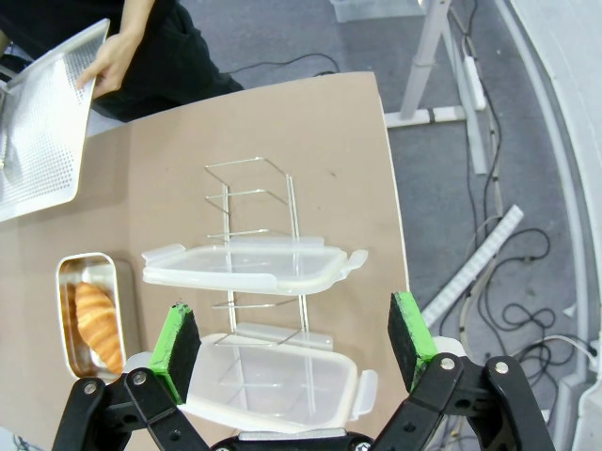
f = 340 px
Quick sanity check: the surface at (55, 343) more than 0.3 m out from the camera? yes
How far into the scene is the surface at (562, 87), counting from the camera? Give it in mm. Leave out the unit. 1208
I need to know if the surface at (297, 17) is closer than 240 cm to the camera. yes
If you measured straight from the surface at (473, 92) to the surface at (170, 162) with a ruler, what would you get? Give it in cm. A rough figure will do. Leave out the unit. 149
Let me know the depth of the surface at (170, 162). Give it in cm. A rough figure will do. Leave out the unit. 48
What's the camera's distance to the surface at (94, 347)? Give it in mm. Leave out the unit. 419
